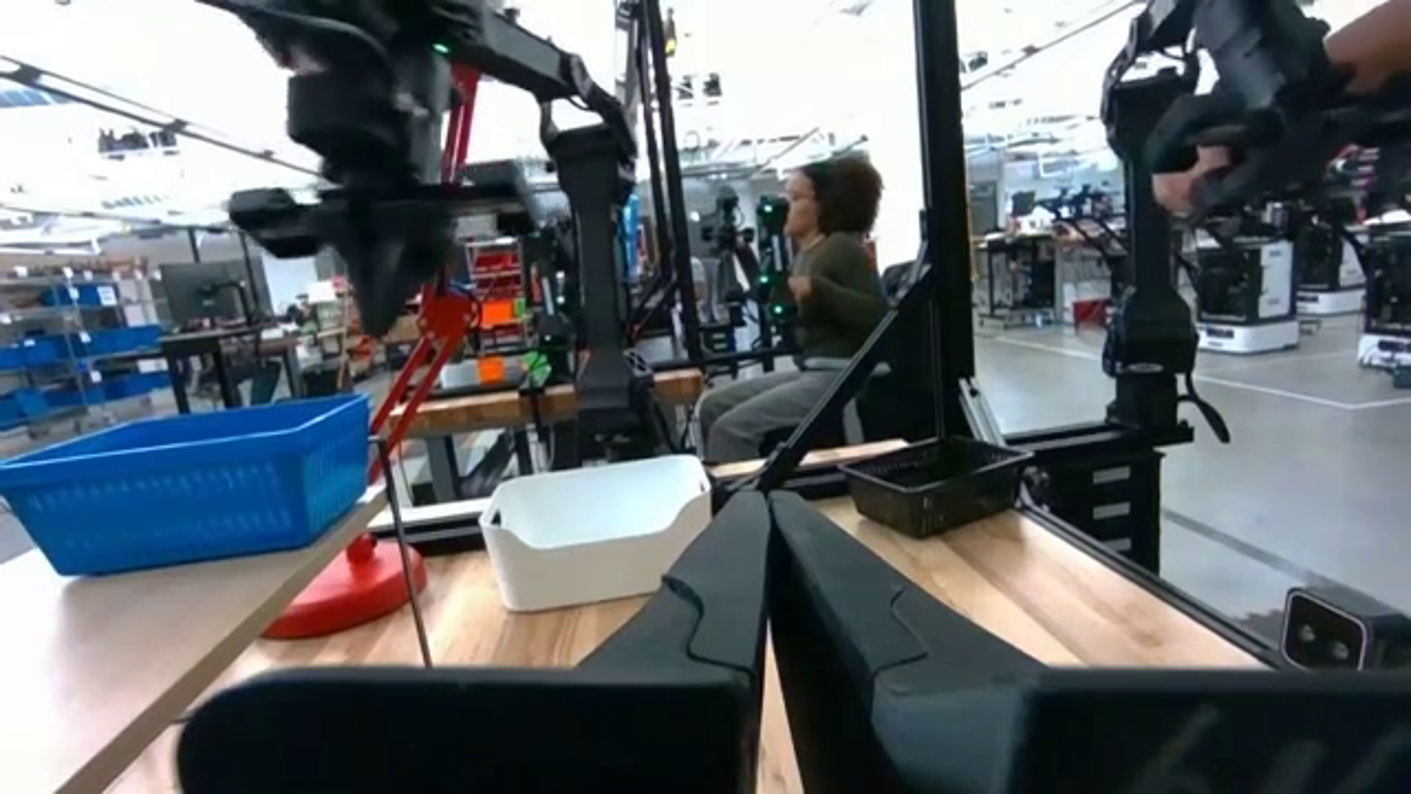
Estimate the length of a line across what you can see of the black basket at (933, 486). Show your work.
Physical span ≈ 17.2 cm
Opposite edges: (857, 509), (1031, 458)
Span in the image = √((1031 - 857)² + (509 - 458)²) = 181 px
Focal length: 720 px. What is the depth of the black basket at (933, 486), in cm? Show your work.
Distance from the camera = focal length × physical span / span in the image = 720 × 17.2 / 181 = 68.4 cm
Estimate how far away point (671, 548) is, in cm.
59.3
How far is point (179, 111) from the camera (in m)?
4.302
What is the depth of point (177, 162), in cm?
454.1
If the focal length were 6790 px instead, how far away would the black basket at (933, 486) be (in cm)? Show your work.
Distance from the camera = focal length × physical span / span in the image = 6790 × 17.2 / 181 = 645.2 cm
